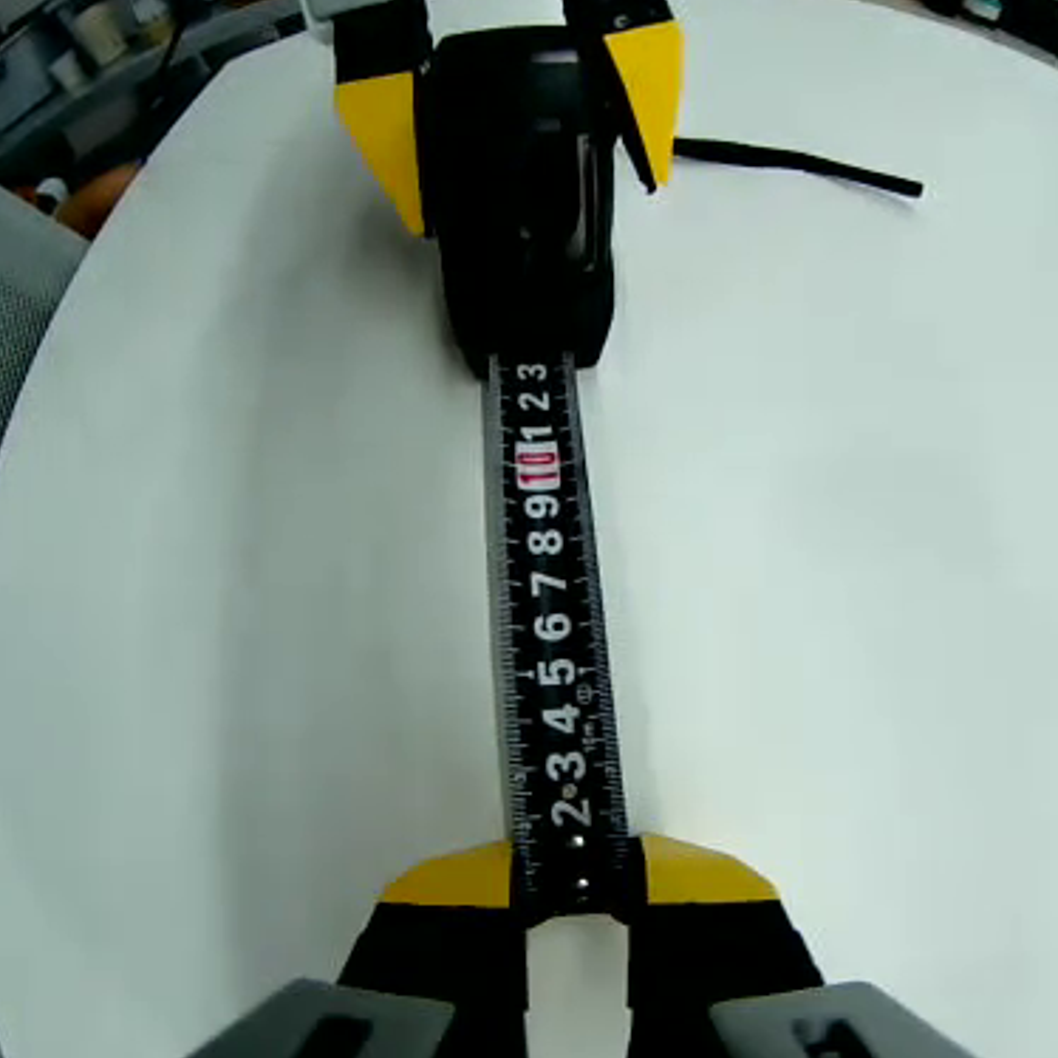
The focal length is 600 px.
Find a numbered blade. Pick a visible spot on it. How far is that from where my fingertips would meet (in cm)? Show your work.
Where the fingertips would meet: pixel (604, 835), depth: about 12.5 cm
Numbered blade: pixel (567, 813), depth: about 11.3 cm
Forward = object depth - fingertip depth = 11.3 - 12.5 = -1.2 cm
Right of the fingertips: about -0.8 cm
Down from the fingertips: about -1.1 cm
Straight-line distance = sqrt(forward^2 + right^2 + down^2) = sqrt((-1.2)^2 + (-0.8)^2 + (-1.1)^2) = 1.8 cm
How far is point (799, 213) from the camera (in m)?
0.190
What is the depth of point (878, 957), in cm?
11.0
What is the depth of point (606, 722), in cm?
12.1
